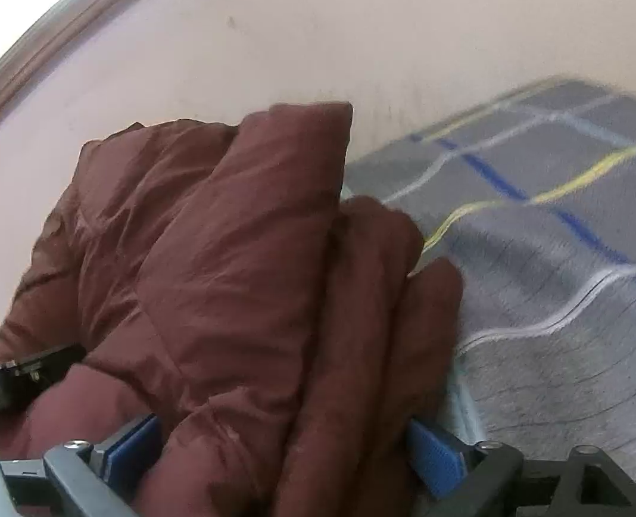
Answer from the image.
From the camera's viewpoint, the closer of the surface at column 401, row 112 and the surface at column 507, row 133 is the surface at column 507, row 133.
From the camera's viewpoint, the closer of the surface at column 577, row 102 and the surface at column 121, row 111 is the surface at column 577, row 102.
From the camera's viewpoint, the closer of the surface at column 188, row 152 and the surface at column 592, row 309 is the surface at column 592, row 309.
